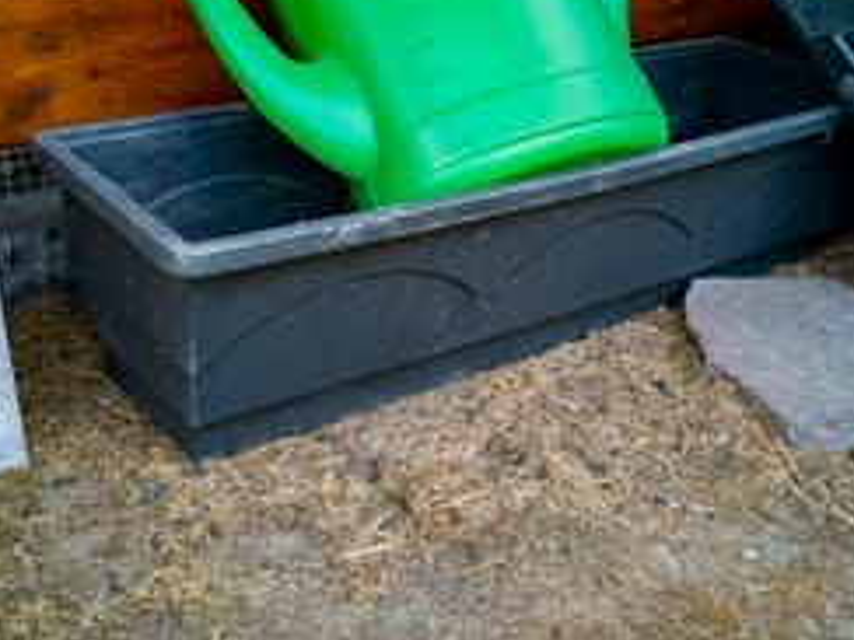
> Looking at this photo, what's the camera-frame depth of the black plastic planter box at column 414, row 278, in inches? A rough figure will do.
44 in
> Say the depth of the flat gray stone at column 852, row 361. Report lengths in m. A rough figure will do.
1.21 m
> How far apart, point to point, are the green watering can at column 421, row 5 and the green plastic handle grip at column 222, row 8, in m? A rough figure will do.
0.13 m
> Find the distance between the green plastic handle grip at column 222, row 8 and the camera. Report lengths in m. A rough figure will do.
1.17 m
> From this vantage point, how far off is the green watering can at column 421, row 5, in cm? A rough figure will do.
116 cm
